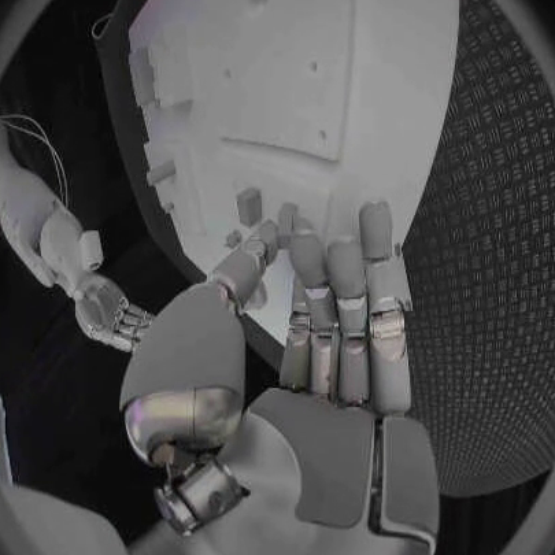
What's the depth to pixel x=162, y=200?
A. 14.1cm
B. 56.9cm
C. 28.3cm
C
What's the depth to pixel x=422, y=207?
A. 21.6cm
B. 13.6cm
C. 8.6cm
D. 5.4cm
C
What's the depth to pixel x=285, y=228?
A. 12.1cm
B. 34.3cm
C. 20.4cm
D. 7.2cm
A
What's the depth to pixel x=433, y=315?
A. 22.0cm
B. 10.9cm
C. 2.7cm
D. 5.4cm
B
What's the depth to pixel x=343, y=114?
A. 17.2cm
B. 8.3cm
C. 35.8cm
B
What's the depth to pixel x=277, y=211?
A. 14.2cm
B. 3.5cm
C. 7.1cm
A
